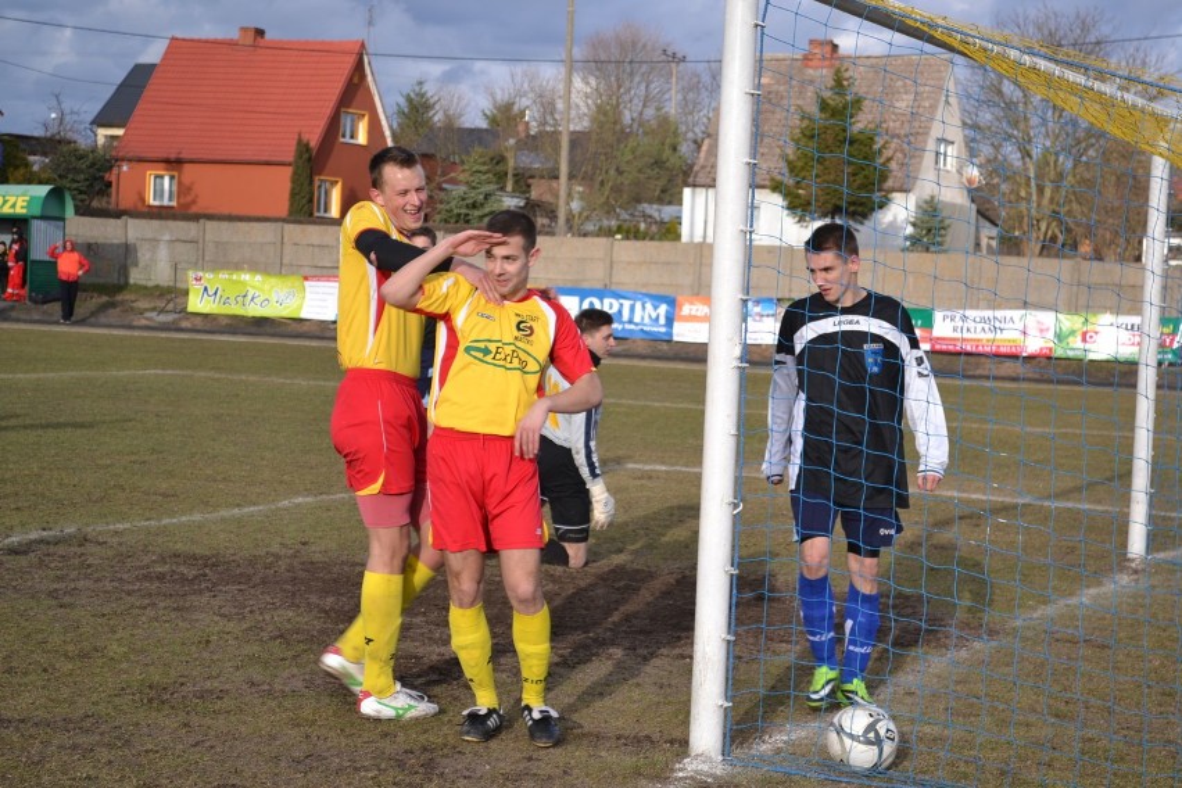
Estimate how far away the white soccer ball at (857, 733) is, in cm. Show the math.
Endpoints: (824, 737), (899, 737)
True span ≈ 26.1 cm
Apparent span = 899 − 824 = 75 px
Focal length ≈ 1320 px
Distance = focal length × true span ÷ apparent span = 1320 × 26.1 ÷ 75 = 459.4 cm
